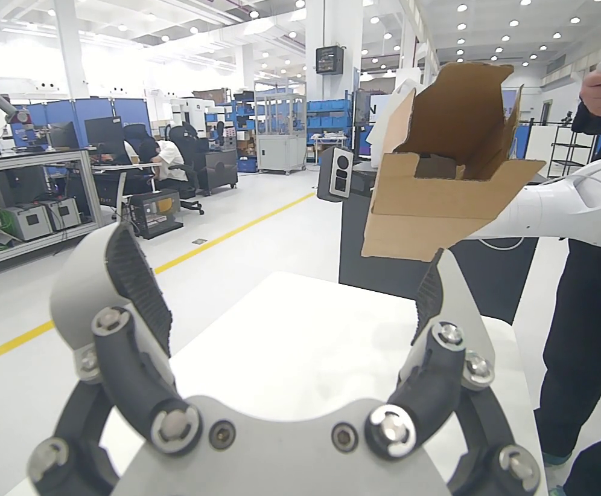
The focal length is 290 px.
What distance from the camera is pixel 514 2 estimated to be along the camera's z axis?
581.1 cm

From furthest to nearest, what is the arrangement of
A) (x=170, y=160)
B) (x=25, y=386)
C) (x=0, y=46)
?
(x=0, y=46) > (x=170, y=160) > (x=25, y=386)

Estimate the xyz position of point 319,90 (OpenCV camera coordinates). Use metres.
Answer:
(0.415, -3.366, 6.029)

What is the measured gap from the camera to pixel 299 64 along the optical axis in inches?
256.52

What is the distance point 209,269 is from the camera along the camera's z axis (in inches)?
88.74

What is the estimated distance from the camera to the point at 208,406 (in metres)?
0.065

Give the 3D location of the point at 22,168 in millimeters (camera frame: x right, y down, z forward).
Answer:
(-2752, -782, 2536)

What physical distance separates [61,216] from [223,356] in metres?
2.876

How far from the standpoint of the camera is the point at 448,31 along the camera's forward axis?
21.303 feet

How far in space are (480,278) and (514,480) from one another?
1.281m

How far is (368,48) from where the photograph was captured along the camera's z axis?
6.705 meters

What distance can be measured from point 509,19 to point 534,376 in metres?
8.132

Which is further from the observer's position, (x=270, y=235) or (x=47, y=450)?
(x=270, y=235)

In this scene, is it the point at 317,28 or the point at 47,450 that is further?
the point at 317,28

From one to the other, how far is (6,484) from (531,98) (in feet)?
28.459

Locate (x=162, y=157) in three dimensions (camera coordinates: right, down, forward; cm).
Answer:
(-154.0, -100.6, 305.8)

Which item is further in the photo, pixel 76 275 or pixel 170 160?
pixel 170 160

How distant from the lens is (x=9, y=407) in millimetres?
1104

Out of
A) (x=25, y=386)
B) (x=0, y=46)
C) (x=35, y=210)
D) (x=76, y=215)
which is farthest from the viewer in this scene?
(x=0, y=46)

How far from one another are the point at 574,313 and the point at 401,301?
1.620 feet

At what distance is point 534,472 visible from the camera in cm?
6.7

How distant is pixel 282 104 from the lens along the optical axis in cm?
576.0

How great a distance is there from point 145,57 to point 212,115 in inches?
127.07
